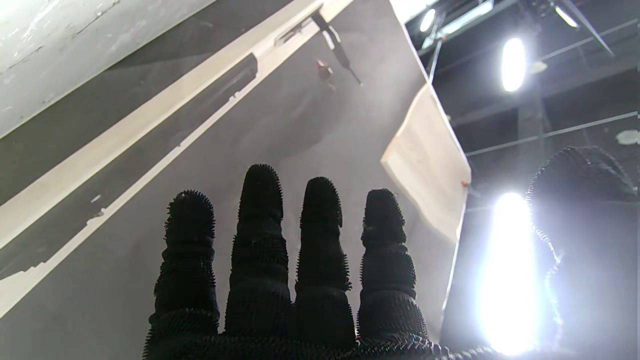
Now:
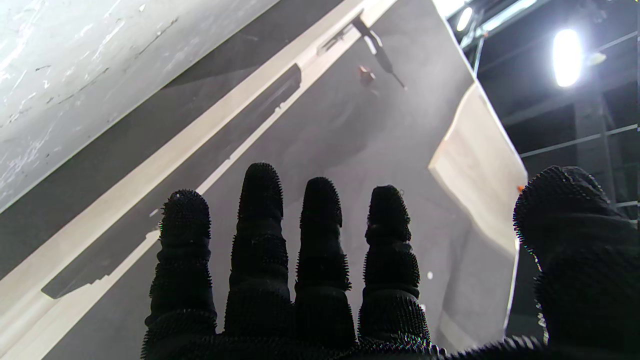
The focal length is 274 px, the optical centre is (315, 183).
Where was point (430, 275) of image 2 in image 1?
hidden
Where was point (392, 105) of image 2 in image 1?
[348, 100]
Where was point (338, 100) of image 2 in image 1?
[294, 93]
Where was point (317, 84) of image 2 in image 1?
[273, 75]
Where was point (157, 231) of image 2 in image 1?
[99, 218]
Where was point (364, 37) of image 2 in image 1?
[322, 31]
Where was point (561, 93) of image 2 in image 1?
[507, 97]
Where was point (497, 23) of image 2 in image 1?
[457, 26]
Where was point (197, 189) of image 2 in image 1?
[144, 175]
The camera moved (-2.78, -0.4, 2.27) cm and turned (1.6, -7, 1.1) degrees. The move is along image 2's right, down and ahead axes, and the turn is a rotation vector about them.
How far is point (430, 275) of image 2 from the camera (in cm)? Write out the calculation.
Same point in image 1: hidden, so can't triangulate
Depth by eye ≈ 73.5 cm
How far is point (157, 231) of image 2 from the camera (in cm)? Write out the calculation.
Same point in image 1: (99, 218)
Lens distortion: small
Corrected for the turn = (99, 218) rotated by (-1.6, 7, -1.1) degrees = (149, 226)
Parallax in x = 149 - 157 = -8 px, too small to triangulate
Depth by eye ≈ 42.5 cm
